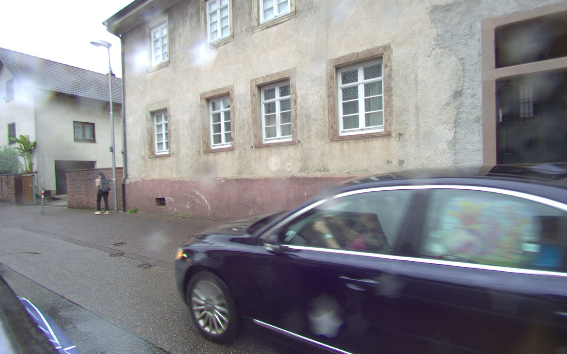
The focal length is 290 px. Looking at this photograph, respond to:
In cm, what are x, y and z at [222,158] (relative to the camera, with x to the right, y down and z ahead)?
(-159, -47, 823)

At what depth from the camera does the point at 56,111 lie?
724 inches

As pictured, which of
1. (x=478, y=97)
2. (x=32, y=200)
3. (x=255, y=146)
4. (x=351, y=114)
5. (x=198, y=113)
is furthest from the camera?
(x=32, y=200)

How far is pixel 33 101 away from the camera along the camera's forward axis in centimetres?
1743

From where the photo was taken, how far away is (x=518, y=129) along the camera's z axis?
6011 millimetres

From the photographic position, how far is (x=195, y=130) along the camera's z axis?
8830mm

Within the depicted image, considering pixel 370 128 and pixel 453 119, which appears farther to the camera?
pixel 370 128

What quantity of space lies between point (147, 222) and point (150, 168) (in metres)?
2.27

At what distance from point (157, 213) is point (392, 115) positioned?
8.02 m

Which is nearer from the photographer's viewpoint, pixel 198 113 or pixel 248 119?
pixel 248 119

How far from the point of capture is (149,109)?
10233mm

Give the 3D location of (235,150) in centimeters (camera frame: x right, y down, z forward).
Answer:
(-118, -68, 797)

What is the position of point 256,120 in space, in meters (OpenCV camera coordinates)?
(-0.58, -1.38, 7.53)

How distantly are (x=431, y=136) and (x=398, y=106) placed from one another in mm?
801

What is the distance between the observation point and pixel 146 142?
1043 cm

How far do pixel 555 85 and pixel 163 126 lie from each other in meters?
10.3

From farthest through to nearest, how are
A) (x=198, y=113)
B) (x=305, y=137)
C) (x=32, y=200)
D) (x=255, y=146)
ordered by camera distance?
(x=32, y=200) → (x=198, y=113) → (x=255, y=146) → (x=305, y=137)

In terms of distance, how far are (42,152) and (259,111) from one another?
1706cm

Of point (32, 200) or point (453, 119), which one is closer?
point (453, 119)

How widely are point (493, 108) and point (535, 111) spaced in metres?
2.06

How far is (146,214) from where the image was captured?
1033 centimetres

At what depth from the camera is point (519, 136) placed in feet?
19.8

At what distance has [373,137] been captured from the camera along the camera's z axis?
5.85 m
